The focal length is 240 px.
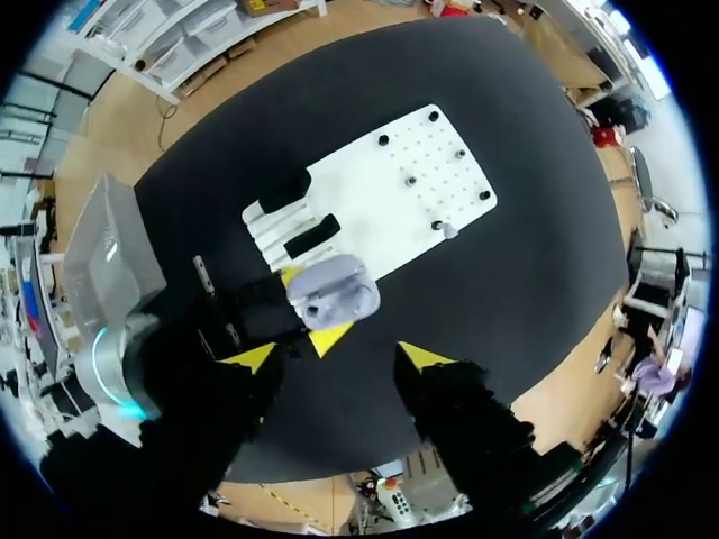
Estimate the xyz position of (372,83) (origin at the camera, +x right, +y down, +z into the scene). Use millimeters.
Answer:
(36, -244, 256)

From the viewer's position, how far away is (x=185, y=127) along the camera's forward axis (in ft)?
3.369

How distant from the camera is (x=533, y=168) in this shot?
25.2cm

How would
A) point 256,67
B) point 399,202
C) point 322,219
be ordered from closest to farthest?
point 322,219 → point 399,202 → point 256,67

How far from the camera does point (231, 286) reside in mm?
292

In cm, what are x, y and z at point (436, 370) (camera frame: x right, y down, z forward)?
(3.5, 4.1, 7.9)

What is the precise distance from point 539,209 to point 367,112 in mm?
281

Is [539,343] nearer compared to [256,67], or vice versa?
[539,343]

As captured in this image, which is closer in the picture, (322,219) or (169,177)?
(322,219)

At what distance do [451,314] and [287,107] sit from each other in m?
0.352

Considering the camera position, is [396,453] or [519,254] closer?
[519,254]

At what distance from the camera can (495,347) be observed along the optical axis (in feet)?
0.915

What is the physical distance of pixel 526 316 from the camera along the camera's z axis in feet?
0.891

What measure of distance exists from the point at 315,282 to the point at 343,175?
0.597 ft

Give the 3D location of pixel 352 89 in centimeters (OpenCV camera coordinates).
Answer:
(0.9, -23.3, 25.9)

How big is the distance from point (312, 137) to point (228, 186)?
0.424 feet

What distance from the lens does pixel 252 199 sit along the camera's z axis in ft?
0.922

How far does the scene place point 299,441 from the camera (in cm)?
31.2

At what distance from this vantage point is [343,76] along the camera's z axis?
0.257m

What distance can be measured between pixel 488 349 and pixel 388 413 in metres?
0.173

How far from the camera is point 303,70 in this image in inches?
10.19

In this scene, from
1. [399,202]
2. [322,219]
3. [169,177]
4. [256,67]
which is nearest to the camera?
[322,219]

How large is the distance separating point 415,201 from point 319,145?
5.35 inches
